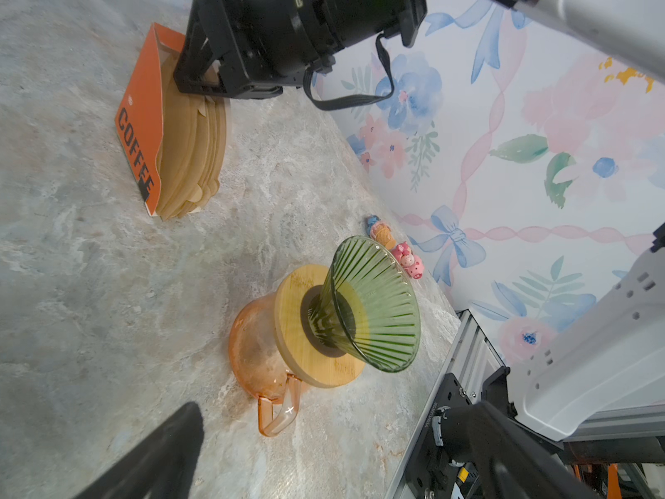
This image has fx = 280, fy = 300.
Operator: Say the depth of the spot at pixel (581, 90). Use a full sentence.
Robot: From the viewpoint of this photo, the spot at pixel (581, 90) is 0.44 meters away.
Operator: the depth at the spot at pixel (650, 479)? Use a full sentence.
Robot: The distance between the camera and the spot at pixel (650, 479) comes out to 0.84 meters.
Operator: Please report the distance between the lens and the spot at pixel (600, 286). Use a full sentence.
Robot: The distance between the lens and the spot at pixel (600, 286) is 0.49 meters.
